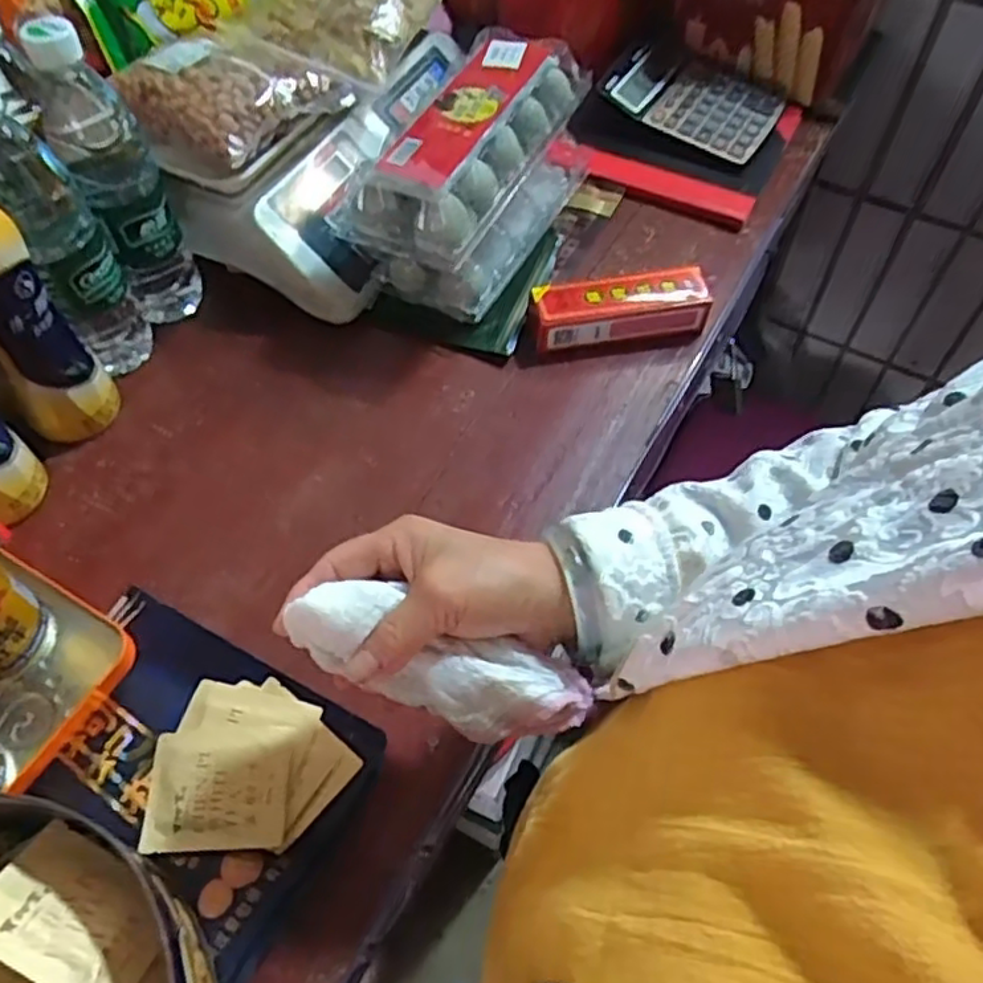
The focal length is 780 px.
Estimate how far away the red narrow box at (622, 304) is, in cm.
59.1
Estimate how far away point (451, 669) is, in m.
0.335
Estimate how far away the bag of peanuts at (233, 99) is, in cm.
57.8
